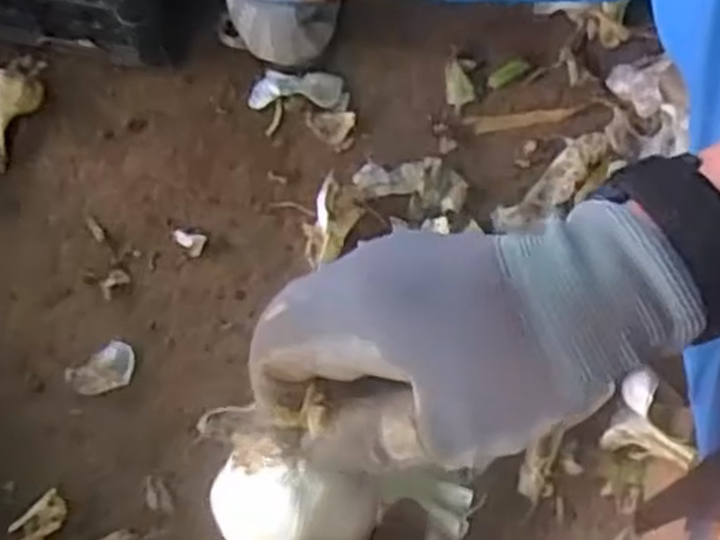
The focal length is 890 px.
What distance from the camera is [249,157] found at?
700mm

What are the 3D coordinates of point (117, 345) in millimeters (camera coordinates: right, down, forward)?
(-173, 54, 637)

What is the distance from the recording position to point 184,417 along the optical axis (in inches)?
24.23

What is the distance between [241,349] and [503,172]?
24.2 centimetres

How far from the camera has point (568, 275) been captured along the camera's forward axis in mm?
266

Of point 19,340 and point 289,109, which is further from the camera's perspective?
point 289,109

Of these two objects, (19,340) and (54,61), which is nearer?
(19,340)

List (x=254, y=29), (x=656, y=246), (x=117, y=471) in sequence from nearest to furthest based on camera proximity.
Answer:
(x=656, y=246) → (x=117, y=471) → (x=254, y=29)

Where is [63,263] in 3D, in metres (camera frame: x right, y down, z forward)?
(-0.220, -0.005, 0.664)

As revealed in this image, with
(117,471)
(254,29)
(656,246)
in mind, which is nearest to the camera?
(656,246)

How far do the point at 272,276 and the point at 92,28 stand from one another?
0.25 meters

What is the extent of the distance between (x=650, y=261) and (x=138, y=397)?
44.0 cm

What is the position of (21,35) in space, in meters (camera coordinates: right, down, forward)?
(-0.276, -0.191, 0.732)

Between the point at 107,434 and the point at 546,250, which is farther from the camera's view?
the point at 107,434

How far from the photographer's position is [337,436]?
285 mm

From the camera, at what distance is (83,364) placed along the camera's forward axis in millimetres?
634

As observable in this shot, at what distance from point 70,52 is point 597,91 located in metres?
0.42

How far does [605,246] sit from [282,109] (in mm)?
487

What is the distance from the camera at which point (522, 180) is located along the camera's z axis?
26.71 inches

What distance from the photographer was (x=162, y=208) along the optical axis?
2.226ft

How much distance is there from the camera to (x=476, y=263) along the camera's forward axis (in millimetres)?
272

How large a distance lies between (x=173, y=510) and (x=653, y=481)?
1.046 ft

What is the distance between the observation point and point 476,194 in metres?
0.68
